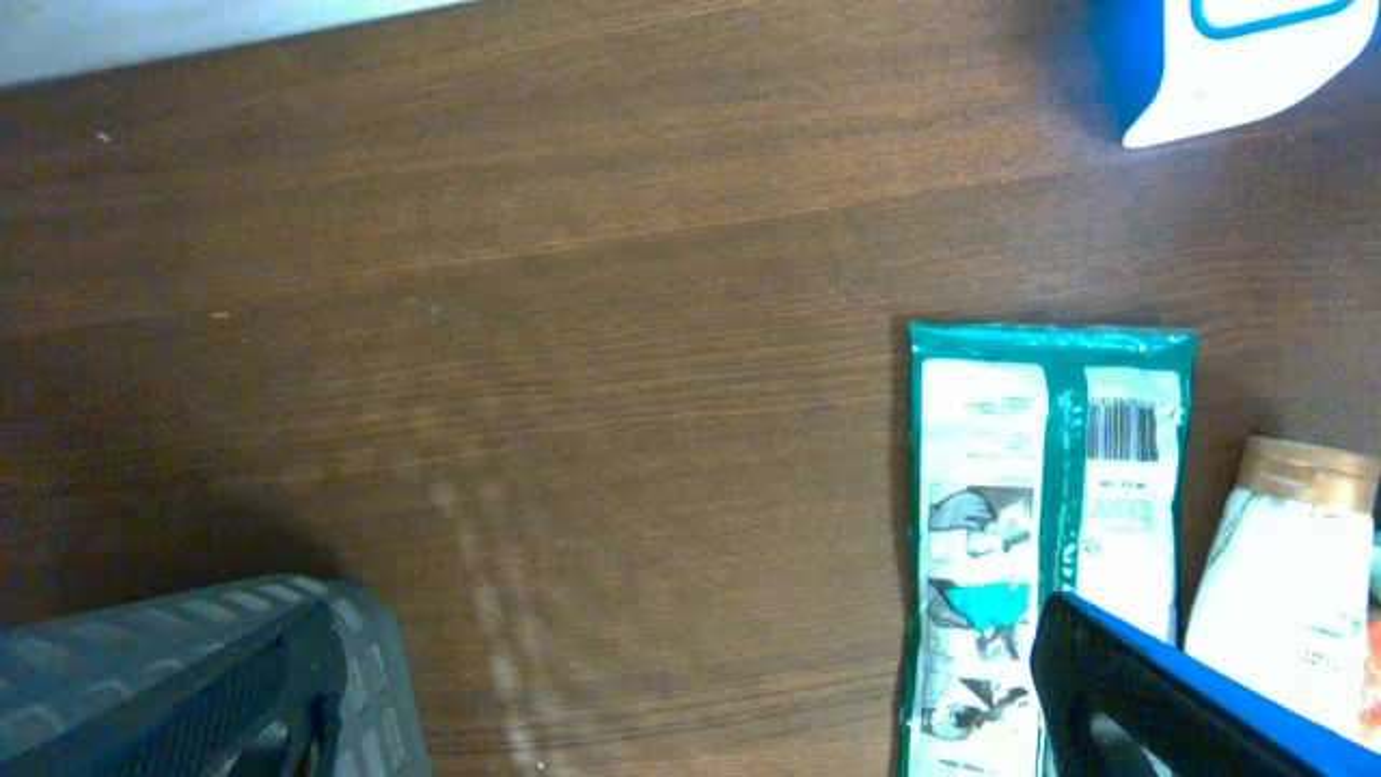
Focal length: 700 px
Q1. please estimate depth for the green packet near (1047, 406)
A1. approx. 0.346 m

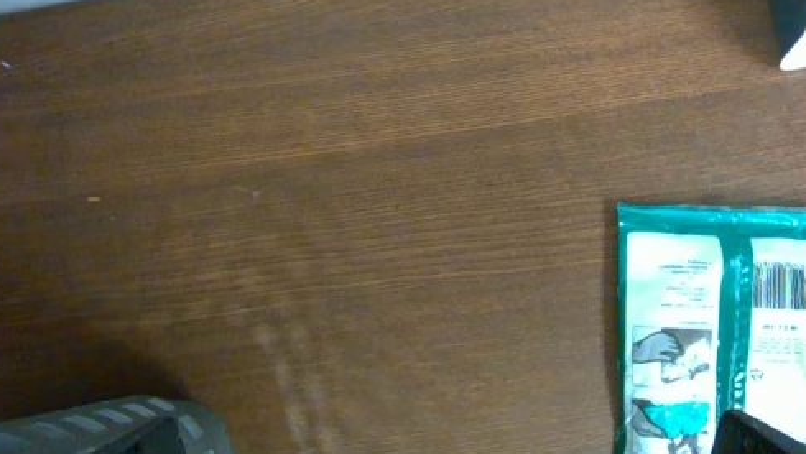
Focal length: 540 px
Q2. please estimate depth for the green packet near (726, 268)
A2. approx. 0.346 m

